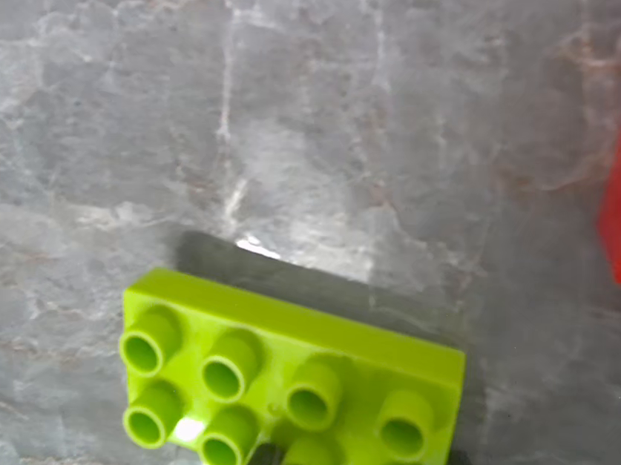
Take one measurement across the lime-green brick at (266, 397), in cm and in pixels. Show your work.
Real size ≈ 6.2 cm
Edge pixels: (121, 357), (449, 448)
Size in the image = √((449 - 121)² + (448 - 357)²) = 340 px
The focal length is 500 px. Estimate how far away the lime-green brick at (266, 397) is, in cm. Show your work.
Depth = focal length × real size / size in the image = 500 × 6.2 / 340 = 9.1 cm
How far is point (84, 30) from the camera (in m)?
0.099
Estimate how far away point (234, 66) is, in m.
0.091
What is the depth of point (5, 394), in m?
0.134
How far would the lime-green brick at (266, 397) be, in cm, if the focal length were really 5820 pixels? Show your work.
Depth = focal length × real size / size in the image = 5820 × 6.2 / 340 = 106.1 cm
